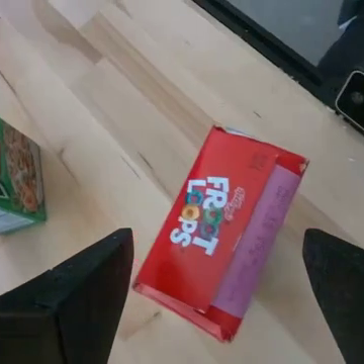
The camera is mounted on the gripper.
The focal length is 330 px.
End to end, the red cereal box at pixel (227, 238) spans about 67 mm.
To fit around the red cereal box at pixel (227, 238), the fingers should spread 39 mm.
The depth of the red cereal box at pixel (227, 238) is 112 mm.
